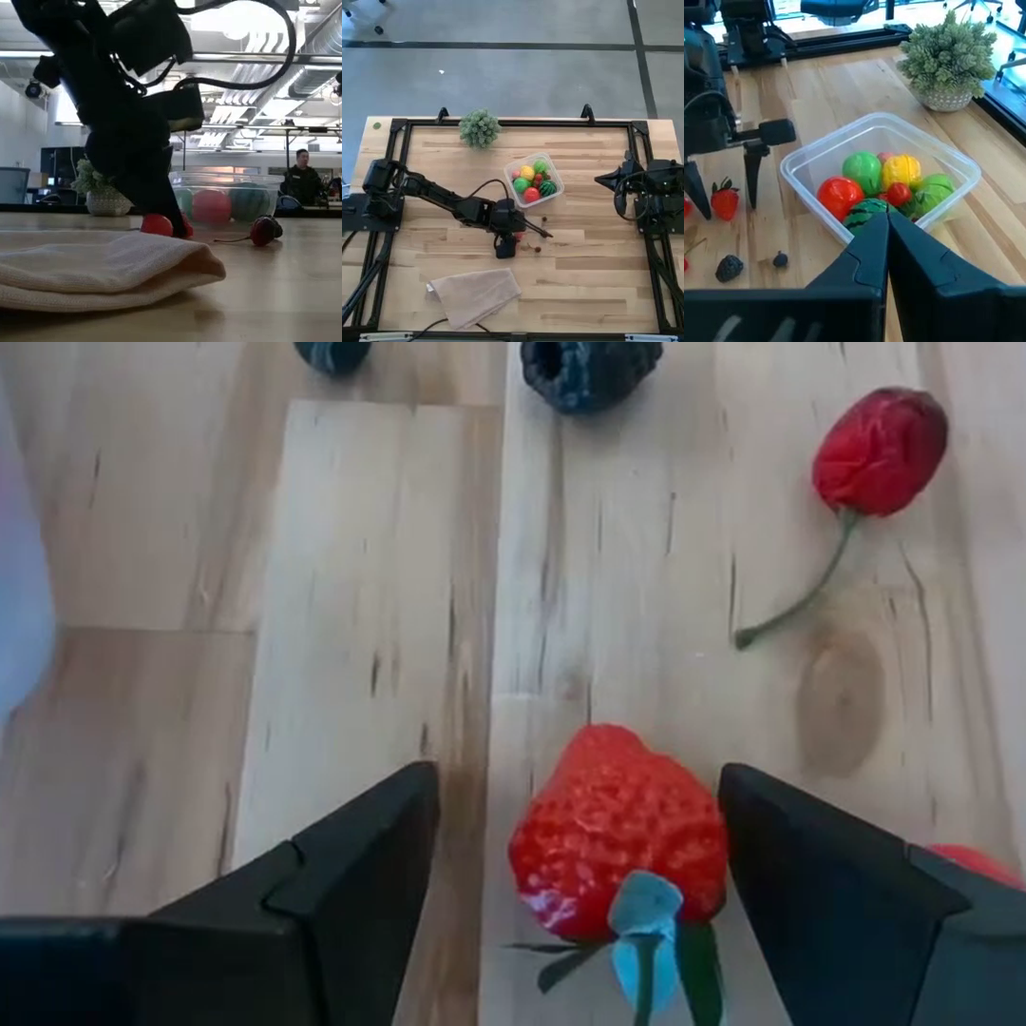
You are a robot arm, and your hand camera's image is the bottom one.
The gripper must shift which way to line up with the stem @ <847, 544>, left or right? Use a full sentence.

With respect to the fingers, the stem @ <847, 544> is located on the right.

Distance from the jaw tips to the stem @ <847, 544> along the approach axis? Use millimeters. Use a full sentence.

The gripper's remaining advance to be level with the stem @ <847, 544> is 29 mm.

Give the straight-line distance between the red strawberry @ <614, 831> and the tool tip. Use millimeters. Use a full sentence.

The red strawberry @ <614, 831> sits 22 mm from the gripper's fingertips.

